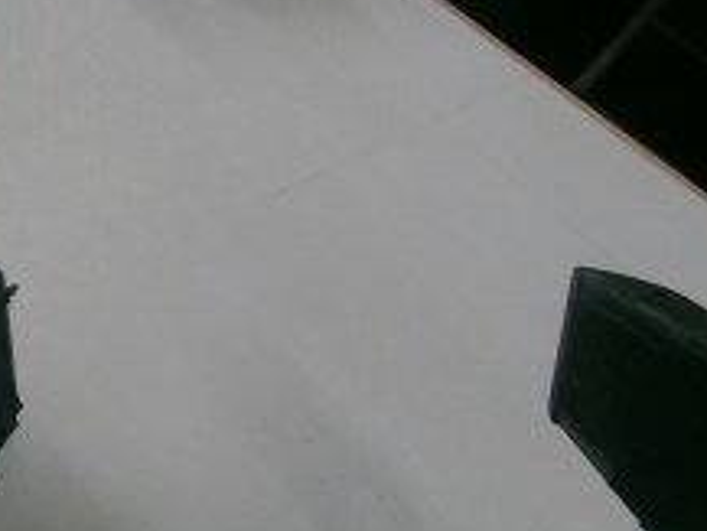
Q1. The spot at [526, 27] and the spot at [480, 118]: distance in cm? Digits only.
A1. 144.5

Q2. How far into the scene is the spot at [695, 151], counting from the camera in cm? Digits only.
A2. 160.5

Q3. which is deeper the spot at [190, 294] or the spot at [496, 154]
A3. spot at [496, 154]

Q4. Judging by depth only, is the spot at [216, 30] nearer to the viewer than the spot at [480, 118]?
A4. Yes

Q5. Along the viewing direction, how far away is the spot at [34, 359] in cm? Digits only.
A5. 12.9

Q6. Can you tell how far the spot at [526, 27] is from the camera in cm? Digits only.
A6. 168.2

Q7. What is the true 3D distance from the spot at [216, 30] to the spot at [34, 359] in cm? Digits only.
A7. 18.0

